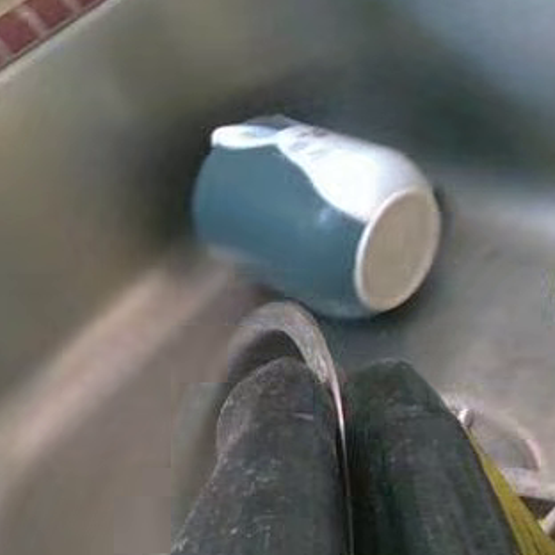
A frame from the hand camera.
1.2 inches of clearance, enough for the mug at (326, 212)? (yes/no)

no

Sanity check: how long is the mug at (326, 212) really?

approximately 4.4 inches

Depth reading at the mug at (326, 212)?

approximately 11.5 inches

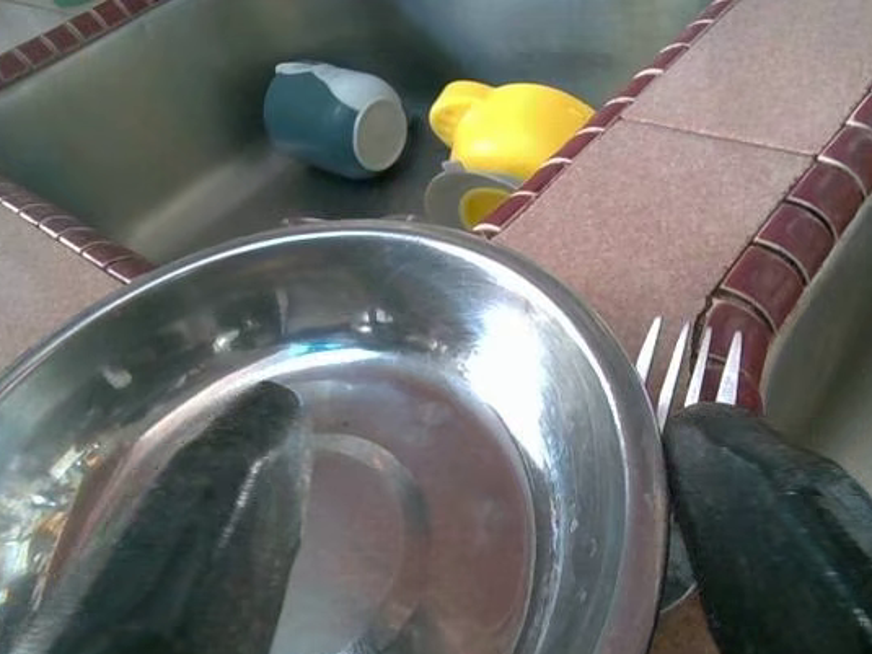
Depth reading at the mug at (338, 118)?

approximately 19.0 inches

